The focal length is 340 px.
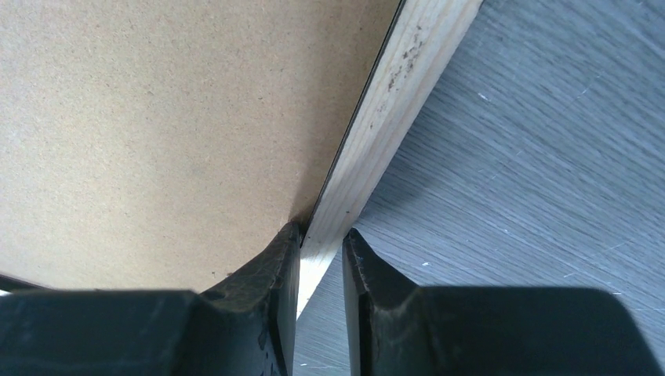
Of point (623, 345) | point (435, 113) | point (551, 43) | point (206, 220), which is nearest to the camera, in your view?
point (623, 345)

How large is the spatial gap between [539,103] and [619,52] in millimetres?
21

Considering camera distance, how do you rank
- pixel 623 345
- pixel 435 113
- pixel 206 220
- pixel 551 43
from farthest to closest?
pixel 206 220 → pixel 435 113 → pixel 551 43 → pixel 623 345

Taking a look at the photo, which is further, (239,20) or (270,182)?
(270,182)

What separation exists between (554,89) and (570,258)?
0.09 metres

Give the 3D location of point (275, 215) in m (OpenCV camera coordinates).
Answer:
(-0.024, 0.010, 0.151)

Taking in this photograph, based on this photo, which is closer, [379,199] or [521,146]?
[521,146]

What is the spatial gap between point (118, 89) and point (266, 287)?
0.09 meters

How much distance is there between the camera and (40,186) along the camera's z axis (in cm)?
16.9

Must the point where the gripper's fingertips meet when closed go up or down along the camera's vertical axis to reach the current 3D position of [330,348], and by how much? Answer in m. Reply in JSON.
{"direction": "down", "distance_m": 0.105}

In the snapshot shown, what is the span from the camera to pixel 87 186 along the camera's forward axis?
0.528ft

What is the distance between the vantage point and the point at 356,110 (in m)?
0.10

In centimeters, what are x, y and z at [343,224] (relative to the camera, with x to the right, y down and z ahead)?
(0.6, 1.3, 13.5)

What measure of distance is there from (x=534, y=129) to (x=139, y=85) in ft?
0.43

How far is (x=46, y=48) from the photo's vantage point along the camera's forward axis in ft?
0.36

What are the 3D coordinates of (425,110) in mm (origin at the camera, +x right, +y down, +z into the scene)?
(31, -26, 110)

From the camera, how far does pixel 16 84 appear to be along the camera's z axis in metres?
0.12

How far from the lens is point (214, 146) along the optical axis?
127 millimetres

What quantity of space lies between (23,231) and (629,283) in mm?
328

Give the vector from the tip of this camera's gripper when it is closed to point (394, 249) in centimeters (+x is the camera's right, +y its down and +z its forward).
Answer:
(3.5, 1.0, 1.4)

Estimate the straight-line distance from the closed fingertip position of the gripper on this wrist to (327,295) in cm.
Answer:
7.4

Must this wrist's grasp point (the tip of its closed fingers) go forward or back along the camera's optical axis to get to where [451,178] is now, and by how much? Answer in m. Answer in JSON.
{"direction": "back", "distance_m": 0.022}

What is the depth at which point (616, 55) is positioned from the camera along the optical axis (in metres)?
0.09

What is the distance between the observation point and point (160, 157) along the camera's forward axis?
0.14m

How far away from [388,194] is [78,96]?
0.12m

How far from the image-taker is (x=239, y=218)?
0.517 feet

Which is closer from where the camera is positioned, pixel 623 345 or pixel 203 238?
pixel 623 345
